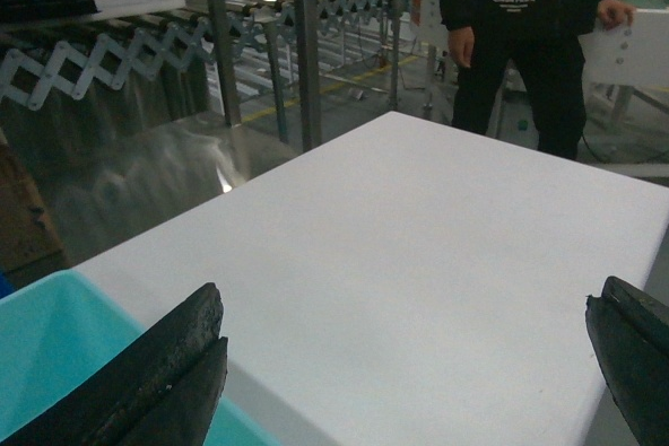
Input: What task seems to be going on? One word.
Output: Unclear
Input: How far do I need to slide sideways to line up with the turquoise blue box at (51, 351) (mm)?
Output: Roughly 243 millimeters left for the turquoise blue box at (51, 351).
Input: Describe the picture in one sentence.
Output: Two dark gripper fingers are seen over an empty white tabletop with a turquoise bin at the lower left, while a person in dark clothes stands at the far side near metal conveyor-like equipment.
